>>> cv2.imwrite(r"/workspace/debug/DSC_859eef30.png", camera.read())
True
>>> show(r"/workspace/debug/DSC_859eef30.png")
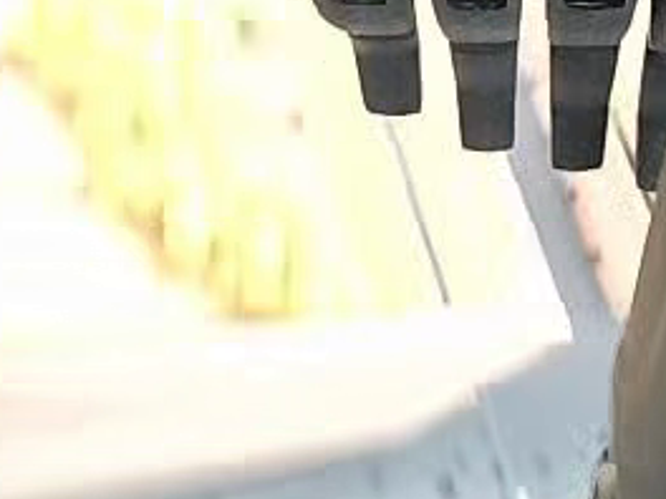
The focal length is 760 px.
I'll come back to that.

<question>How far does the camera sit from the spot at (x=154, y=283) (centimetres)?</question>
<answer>~38.9 centimeters.</answer>
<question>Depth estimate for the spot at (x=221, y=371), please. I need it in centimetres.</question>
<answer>~26.8 centimeters.</answer>
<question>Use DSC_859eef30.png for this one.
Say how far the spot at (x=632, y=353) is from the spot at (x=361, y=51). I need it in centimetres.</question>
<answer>~9.1 centimeters.</answer>
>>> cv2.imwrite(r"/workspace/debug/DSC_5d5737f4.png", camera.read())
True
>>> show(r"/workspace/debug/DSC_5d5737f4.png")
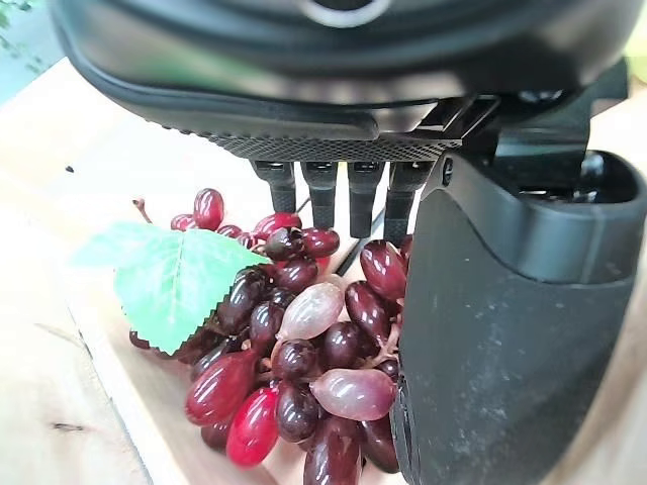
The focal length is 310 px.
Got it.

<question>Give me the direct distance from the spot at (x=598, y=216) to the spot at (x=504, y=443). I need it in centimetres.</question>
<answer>~4.4 centimeters.</answer>
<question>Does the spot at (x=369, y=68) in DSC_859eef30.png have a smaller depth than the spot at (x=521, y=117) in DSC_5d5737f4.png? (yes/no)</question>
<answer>No.</answer>
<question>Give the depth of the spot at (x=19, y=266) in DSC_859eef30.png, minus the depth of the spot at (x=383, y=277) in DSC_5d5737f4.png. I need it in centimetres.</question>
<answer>22.4 centimeters.</answer>
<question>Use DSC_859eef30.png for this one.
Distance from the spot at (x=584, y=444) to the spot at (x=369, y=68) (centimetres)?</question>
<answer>~43.7 centimeters.</answer>
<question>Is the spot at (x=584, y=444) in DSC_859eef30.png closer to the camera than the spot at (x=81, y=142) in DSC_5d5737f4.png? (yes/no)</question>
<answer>No.</answer>
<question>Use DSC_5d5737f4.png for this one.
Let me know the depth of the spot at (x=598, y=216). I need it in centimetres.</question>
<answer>~4.3 centimeters.</answer>
